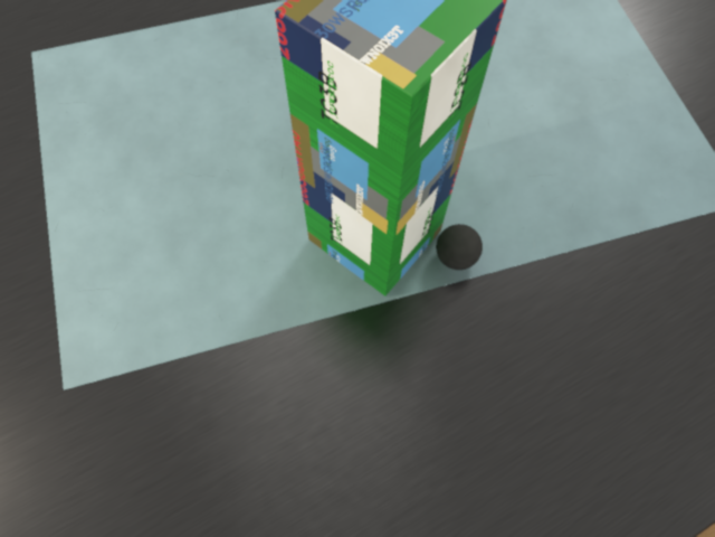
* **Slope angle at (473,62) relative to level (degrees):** 90
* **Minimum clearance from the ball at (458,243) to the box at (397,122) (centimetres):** 0.5
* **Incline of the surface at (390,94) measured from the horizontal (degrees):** 90
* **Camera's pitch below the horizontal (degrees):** 66
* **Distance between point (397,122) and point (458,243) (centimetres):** 20.8
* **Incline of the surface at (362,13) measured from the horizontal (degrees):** 0
